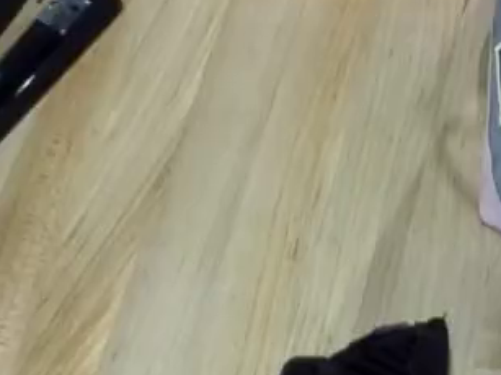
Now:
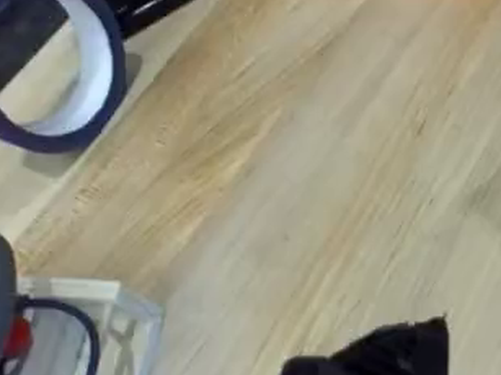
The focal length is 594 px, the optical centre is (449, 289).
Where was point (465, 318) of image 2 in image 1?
out of view
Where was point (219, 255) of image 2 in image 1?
out of view
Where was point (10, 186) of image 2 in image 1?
out of view
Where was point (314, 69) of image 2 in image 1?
[155, 206]
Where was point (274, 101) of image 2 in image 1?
[120, 259]
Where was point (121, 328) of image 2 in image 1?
out of view
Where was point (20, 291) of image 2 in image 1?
out of view
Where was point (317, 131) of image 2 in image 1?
[179, 284]
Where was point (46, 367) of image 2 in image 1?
out of view
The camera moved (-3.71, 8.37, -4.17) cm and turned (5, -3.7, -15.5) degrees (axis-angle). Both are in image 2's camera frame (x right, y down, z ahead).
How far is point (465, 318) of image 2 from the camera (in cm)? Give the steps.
In image 1: out of view, so can't triangulate
Depth by eye ≈ 30.5 cm
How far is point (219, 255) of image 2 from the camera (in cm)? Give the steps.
In image 1: out of view, so can't triangulate
Depth by eye ≈ 32.9 cm
